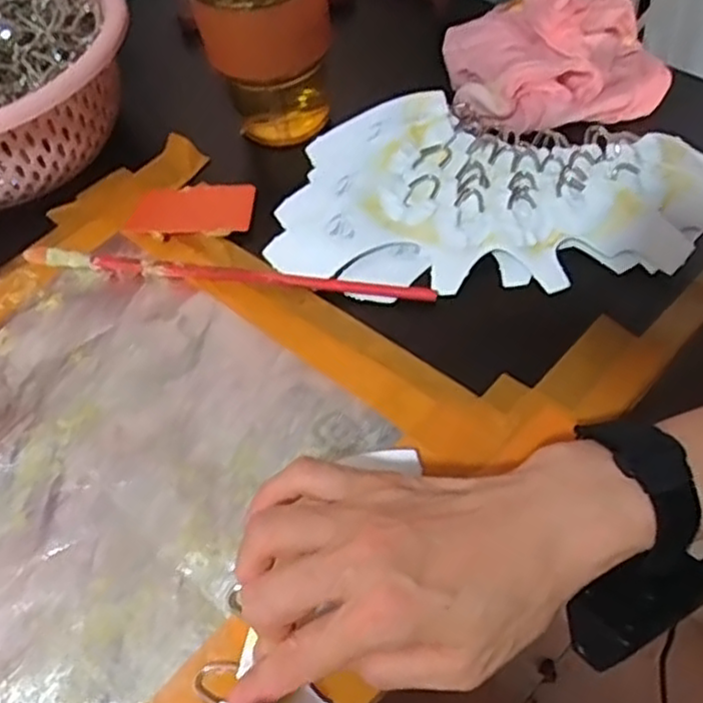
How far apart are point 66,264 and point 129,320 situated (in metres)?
0.073

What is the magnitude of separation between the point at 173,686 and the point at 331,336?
0.198 meters

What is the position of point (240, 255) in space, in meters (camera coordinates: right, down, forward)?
(-0.069, -0.059, 0.453)

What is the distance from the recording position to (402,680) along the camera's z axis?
0.264 meters

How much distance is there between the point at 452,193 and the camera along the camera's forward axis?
439 millimetres

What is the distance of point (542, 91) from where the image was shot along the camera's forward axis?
0.476 metres

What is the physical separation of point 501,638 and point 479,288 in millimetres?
215

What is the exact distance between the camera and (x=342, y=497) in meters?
0.293

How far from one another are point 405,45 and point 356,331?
0.343m

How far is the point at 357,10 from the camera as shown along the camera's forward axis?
628mm

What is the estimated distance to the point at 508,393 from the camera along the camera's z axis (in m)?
0.369

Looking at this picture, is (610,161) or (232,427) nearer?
(232,427)

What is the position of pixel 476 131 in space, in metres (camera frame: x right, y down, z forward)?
(0.081, -0.142, 0.470)

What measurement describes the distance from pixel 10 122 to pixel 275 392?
0.240 meters

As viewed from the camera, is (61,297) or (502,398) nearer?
(502,398)

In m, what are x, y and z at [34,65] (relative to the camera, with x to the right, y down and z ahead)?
(-0.201, -0.181, 0.474)

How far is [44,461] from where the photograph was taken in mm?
368

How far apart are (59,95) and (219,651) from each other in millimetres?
355

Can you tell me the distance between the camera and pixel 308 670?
26.0 cm

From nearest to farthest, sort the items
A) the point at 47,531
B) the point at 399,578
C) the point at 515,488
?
1. the point at 399,578
2. the point at 515,488
3. the point at 47,531

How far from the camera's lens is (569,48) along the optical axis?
1.571ft

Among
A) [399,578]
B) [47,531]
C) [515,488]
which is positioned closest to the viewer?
[399,578]

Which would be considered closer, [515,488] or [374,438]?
[515,488]
